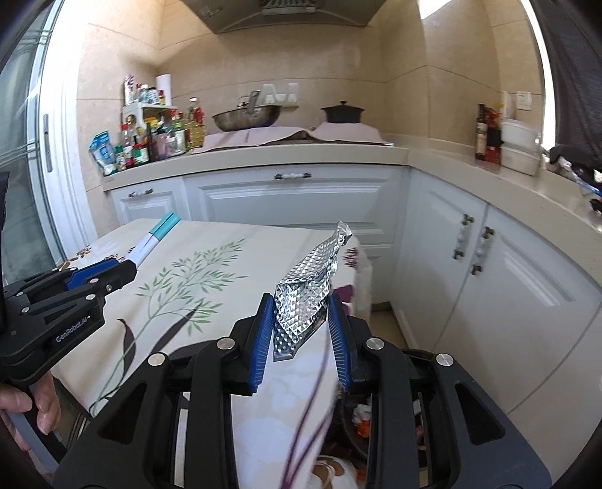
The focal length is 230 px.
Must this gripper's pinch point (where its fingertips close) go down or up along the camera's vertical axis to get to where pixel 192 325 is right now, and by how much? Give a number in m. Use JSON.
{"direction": "down", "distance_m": 0.076}

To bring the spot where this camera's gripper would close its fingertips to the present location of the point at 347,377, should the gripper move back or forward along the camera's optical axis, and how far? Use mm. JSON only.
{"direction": "back", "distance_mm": 64}

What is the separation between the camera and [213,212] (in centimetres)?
79.3

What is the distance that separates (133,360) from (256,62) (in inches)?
54.04

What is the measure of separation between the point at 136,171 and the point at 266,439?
909 millimetres

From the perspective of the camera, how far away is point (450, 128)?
71.1 cm

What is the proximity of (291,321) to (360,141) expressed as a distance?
759 millimetres

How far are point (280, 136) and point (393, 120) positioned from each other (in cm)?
68.8

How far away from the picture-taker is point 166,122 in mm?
901

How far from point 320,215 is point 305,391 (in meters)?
0.663

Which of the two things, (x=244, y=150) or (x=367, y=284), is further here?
(x=244, y=150)

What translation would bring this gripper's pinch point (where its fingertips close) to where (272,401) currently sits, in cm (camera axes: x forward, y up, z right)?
(5.6, -11.8, -3.0)

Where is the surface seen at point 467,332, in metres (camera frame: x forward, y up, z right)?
(0.441, -0.226, 0.416)

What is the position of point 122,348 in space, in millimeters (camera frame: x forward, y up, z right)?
(219, -144, -243)

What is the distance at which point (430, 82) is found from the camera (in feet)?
2.071

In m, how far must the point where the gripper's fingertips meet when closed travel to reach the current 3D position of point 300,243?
0.353

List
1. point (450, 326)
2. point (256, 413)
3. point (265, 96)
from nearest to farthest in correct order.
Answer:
1. point (256, 413)
2. point (450, 326)
3. point (265, 96)

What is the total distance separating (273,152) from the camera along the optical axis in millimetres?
690

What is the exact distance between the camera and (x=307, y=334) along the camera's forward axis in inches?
4.55

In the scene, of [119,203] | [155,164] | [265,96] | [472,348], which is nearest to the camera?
[472,348]

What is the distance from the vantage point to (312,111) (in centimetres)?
112.0

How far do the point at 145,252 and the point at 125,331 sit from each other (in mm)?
188

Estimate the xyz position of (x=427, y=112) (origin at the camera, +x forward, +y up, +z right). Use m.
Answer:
(0.701, 0.506, 0.489)

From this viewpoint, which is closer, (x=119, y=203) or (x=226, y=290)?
(x=226, y=290)

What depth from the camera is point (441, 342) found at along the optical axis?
554mm

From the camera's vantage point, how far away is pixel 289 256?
0.432 metres

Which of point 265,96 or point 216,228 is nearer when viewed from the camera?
point 216,228
